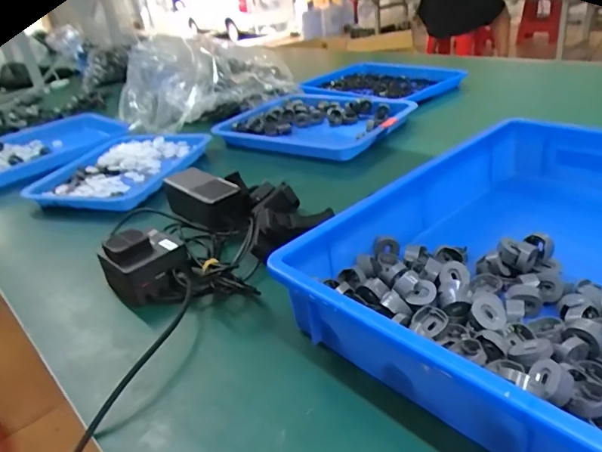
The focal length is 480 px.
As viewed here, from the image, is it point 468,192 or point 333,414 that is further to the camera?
point 468,192

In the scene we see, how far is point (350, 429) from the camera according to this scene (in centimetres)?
36.1

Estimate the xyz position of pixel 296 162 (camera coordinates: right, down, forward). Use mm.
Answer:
(-7, -104, 786)

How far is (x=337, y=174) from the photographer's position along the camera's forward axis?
76.2cm

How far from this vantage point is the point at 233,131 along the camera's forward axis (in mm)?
874

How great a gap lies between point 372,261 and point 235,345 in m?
0.15

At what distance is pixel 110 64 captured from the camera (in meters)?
1.39

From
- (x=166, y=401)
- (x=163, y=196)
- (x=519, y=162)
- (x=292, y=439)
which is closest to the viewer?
(x=292, y=439)

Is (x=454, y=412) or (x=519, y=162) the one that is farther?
(x=519, y=162)

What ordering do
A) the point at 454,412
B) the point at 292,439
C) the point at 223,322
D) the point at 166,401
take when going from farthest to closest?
the point at 223,322 → the point at 166,401 → the point at 292,439 → the point at 454,412

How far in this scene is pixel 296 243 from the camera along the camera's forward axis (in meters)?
0.43

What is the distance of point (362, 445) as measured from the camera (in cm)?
35.2

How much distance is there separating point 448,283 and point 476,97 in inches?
59.10

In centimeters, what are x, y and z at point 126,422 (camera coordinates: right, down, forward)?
(-13.6, 15.3, 37.5)

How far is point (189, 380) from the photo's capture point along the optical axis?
1.327ft

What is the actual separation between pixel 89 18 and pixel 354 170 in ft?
3.58

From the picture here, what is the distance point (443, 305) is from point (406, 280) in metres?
0.04

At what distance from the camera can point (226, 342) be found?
0.44m

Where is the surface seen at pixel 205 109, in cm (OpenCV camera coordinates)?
(-19.2, -23.5, 97.0)

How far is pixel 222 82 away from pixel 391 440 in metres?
0.81

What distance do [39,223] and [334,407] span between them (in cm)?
51.5

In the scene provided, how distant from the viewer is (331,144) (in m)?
0.86

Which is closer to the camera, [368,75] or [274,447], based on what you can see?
[274,447]
